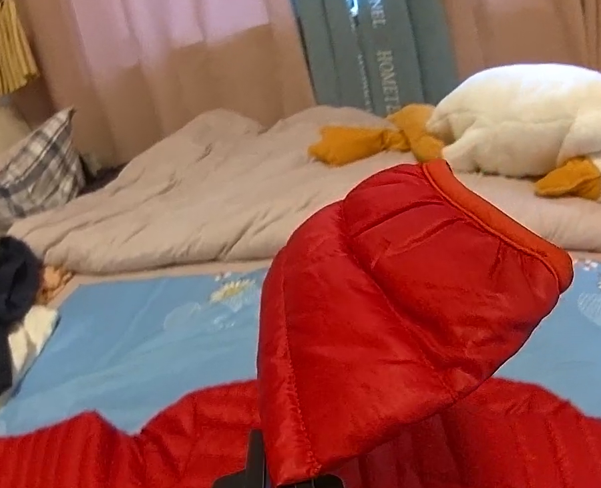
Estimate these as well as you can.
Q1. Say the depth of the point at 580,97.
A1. 56.1 centimeters.

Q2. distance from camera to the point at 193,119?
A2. 137.0 centimeters.

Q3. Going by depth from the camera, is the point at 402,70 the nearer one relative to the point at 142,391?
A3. No.

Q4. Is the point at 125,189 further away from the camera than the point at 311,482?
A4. Yes.

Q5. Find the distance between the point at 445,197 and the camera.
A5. 12.6 centimeters.

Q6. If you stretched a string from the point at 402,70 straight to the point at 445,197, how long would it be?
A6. 124.0 centimeters.

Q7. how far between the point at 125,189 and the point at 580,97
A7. 107.1 centimeters.

